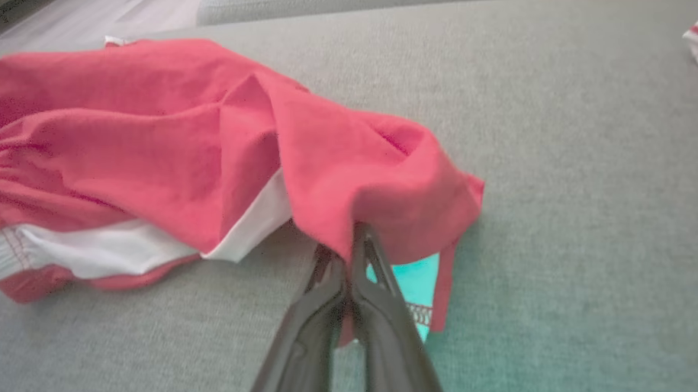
Is the surface at <92, 301> or is the surface at <1, 91> the farther one from the camera?
Answer:
the surface at <1, 91>
Is the surface at <101, 306> or is the surface at <648, 287> the farther one from the camera?
Answer:
the surface at <101, 306>
Is the surface at <44, 40> or is the surface at <442, 337> the farther one from the camera?
Answer:
the surface at <44, 40>
Range to the surface at <238, 247>? (in centimetres)
Answer:
14.9 centimeters
How far would I have to move to get from the surface at <101, 306> to the surface at <44, 40> in a straight line? (in centimetres)
Answer:
209.3 centimeters
Quick check: how far is the surface at <92, 301> from the surface at <1, 91>? (in centimetres)
Answer:
13.3 centimeters
